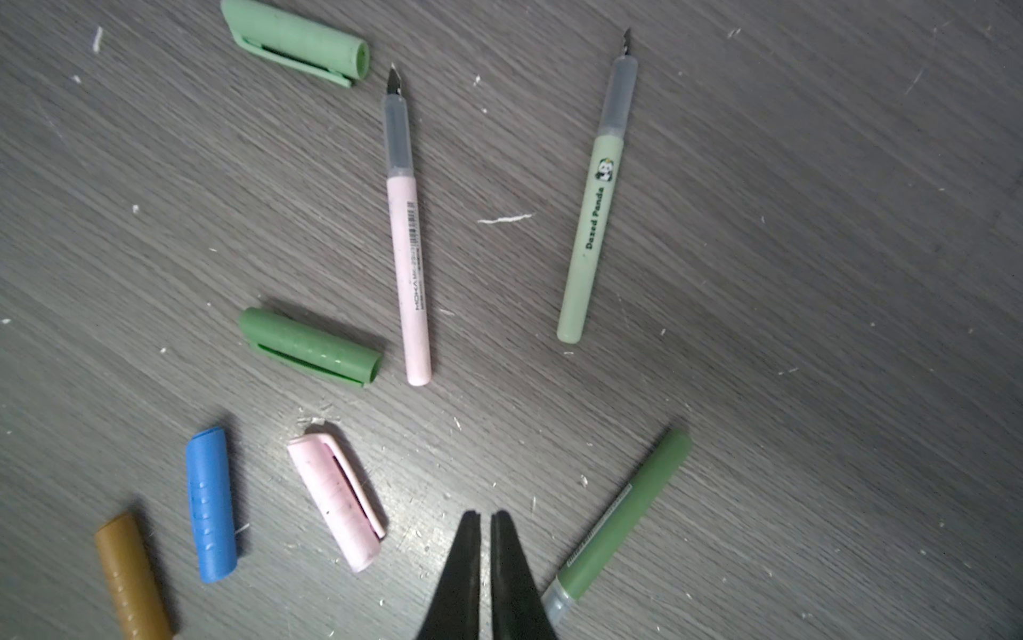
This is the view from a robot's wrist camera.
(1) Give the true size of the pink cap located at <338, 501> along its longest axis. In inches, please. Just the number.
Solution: 2.2
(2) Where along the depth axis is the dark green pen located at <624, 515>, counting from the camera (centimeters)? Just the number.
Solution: 15.4
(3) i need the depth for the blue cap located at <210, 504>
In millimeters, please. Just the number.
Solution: 148
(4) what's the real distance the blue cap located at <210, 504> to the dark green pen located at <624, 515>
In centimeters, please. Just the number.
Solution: 17.4
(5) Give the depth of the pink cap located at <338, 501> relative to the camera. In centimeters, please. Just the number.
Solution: 14.9
